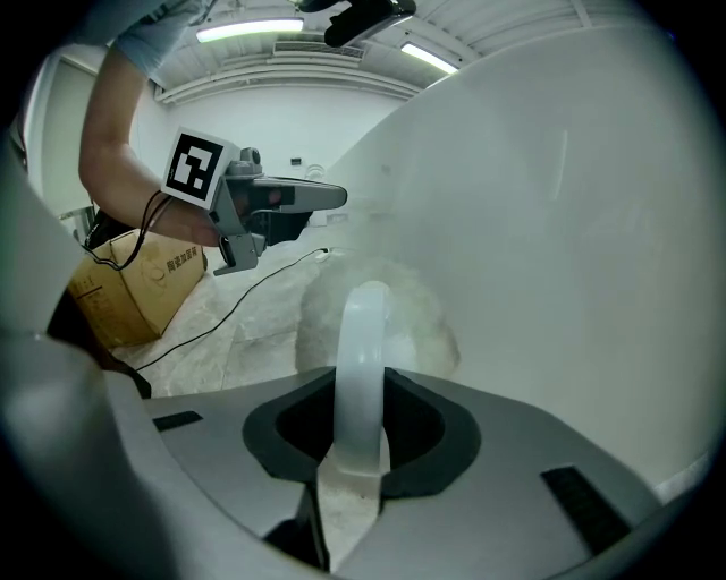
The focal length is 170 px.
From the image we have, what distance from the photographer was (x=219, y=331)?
53.8 cm

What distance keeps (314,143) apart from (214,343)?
10.724 feet

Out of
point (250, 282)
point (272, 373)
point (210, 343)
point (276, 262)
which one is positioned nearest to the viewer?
point (272, 373)

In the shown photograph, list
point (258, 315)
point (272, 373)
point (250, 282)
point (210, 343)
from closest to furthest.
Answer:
1. point (272, 373)
2. point (210, 343)
3. point (258, 315)
4. point (250, 282)

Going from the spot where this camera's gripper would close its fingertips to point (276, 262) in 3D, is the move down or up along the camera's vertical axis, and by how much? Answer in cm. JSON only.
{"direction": "up", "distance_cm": 20.3}

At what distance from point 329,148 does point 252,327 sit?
3.192 m

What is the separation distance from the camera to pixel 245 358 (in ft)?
1.460

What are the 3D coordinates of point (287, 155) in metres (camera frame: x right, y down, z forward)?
(-1.299, -2.150, 2.375)

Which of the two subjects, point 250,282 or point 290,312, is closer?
point 290,312

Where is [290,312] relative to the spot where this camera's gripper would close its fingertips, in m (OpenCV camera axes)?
(-0.293, 0.068, 0.558)

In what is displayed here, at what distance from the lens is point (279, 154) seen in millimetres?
2322

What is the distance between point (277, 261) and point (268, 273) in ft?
0.744

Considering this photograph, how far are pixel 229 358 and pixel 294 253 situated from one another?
1061mm

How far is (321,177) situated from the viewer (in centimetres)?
251.8

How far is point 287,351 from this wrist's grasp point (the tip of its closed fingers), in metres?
0.470

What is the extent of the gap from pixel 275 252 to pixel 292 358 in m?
1.240

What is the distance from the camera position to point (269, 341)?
51.6 cm

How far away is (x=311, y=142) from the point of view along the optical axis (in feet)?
7.836

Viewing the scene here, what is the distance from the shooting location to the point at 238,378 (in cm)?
37.9

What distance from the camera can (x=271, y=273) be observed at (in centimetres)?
101.1

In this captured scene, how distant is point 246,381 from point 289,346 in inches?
6.56

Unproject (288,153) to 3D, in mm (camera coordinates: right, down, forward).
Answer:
(-1278, -2185, 2362)

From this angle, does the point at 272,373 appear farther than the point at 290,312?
No

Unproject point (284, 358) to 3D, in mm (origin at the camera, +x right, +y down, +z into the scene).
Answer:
(-239, 227, 461)

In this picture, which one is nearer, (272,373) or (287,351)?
(272,373)

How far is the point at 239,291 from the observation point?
81.2cm
